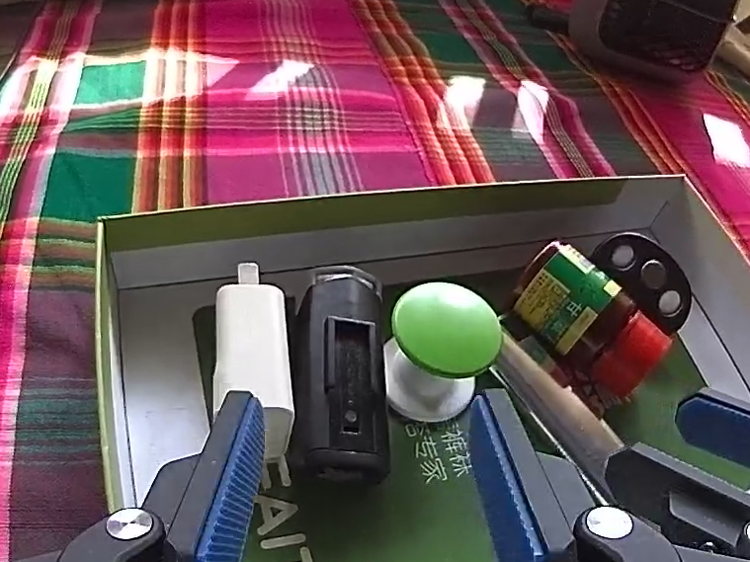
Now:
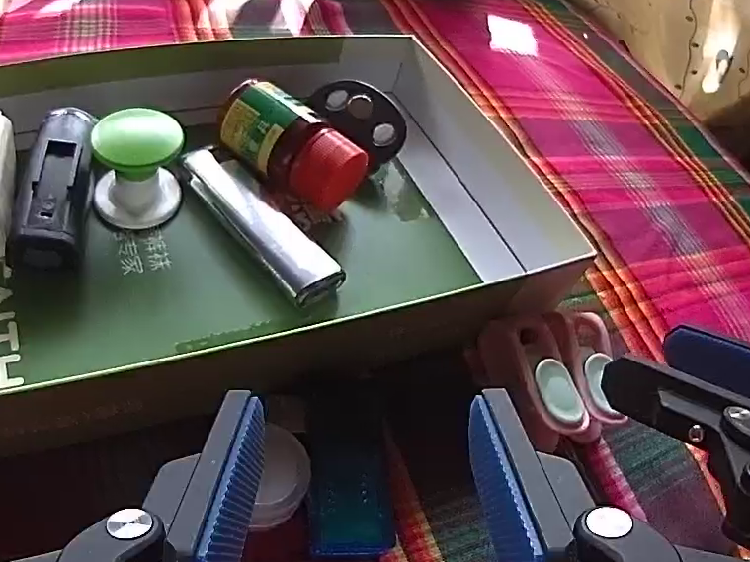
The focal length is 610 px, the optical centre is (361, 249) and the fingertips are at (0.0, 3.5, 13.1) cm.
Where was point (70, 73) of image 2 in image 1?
[333, 213]
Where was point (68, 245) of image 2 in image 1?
[378, 467]
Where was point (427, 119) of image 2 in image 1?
[692, 271]
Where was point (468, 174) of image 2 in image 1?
[731, 335]
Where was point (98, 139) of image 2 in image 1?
[405, 330]
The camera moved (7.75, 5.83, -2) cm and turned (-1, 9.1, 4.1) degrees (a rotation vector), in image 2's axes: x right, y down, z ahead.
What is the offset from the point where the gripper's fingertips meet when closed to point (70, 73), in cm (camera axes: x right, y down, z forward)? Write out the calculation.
Match in image 1: (333, 213)
Lens distortion: too large to triangulate
Depth ≈ 22.1 cm
Right of the camera ≈ -11.9 cm
Down from the camera ≈ -7.2 cm
Offset = (right, down, depth) − fingertips = (-11.9, -7.2, 22.1) − (0.0, 3.5, 13.1) = (-11.9, -10.7, 9.0) cm
Between the fingers? no
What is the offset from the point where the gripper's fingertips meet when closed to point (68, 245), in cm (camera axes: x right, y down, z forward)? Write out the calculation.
Match in image 1: (378, 467)
Lens distortion: too large to triangulate
Depth ≈ 17.8 cm
Right of the camera ≈ -9.3 cm
Down from the camera ≈ -0.1 cm
Offset = (right, down, depth) − fingertips = (-9.3, -0.1, 17.8) − (0.0, 3.5, 13.1) = (-9.3, -3.6, 4.7) cm
Between the fingers? no
